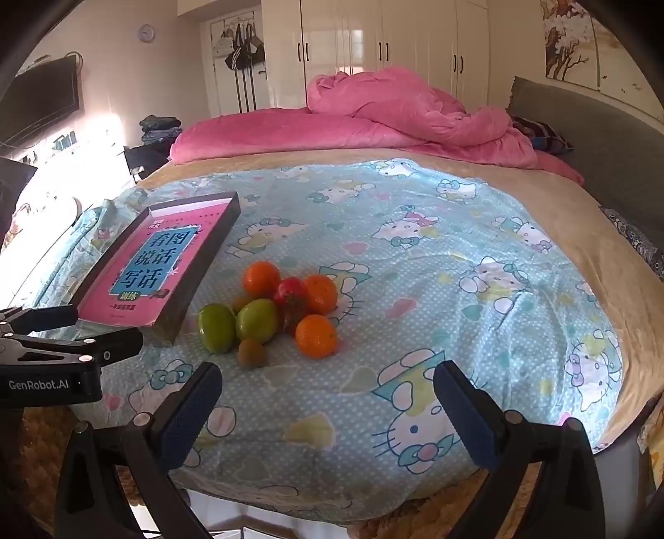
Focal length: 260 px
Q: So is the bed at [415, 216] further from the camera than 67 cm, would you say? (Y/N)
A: N
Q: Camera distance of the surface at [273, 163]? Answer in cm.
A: It's 60.3 cm away.
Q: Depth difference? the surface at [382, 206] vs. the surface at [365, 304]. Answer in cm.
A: Around 15.2 cm, I think.
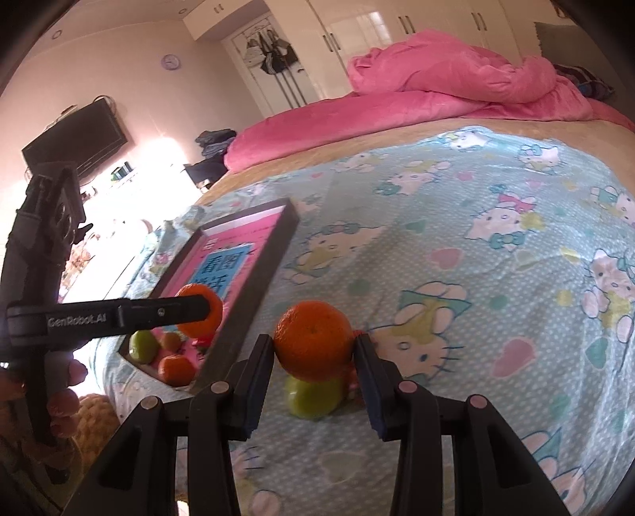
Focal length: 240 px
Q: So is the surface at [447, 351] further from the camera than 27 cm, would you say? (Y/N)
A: N
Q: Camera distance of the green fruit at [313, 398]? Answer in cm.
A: It's 15.0 cm away.
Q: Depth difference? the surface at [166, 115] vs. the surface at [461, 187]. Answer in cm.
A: Around 124.7 cm, I think.
